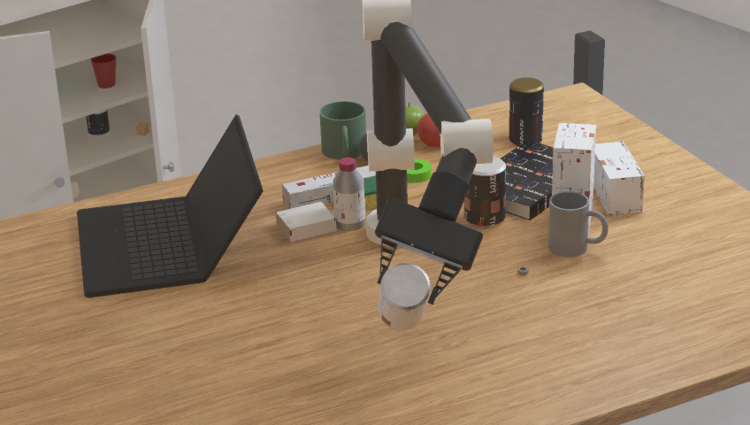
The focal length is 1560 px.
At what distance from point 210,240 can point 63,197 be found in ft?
5.086

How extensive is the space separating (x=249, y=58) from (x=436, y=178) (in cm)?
348.6

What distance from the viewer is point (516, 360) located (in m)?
2.397

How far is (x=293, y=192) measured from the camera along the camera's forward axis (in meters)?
2.829

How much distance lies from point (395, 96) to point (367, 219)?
0.254m

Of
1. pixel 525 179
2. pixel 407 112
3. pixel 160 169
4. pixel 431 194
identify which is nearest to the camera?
pixel 431 194

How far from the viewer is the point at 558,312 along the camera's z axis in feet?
8.244

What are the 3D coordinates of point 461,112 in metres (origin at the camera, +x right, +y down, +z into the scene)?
(0.136, -0.157, 2.459)

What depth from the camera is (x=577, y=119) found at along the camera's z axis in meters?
3.147

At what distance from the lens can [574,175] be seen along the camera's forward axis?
2674mm

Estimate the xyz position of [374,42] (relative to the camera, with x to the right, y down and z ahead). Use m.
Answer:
(-0.001, -0.279, 2.551)

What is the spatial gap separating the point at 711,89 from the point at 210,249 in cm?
318.5

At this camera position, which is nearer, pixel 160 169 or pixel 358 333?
pixel 358 333

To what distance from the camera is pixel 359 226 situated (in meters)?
2.774

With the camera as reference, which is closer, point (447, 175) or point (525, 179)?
point (447, 175)

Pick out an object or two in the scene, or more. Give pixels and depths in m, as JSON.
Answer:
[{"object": "laptop", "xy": [171, 227], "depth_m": 2.779}]

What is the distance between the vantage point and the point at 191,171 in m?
5.014

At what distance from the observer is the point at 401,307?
2.304 metres
